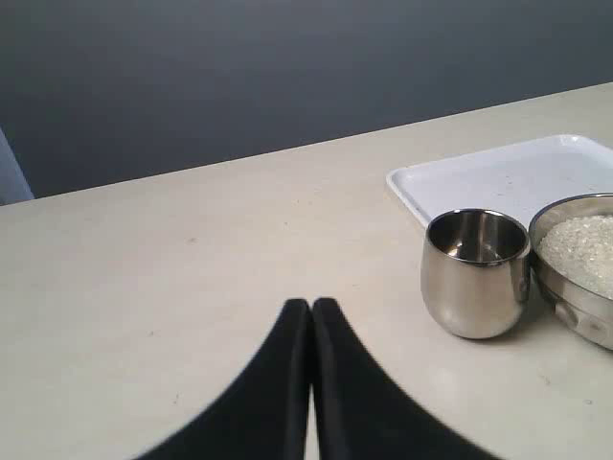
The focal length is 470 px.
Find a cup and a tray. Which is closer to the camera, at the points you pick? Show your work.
Cup: at (476, 273), depth ≈ 32.4 cm
Tray: at (499, 178), depth ≈ 57.3 cm
Compare the depths: 32.4 < 57.3
Answer: cup
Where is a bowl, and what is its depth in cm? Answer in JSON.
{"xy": [576, 297], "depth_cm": 32.1}
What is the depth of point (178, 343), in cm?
39.7
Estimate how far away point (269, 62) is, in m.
0.871
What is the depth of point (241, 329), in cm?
40.2
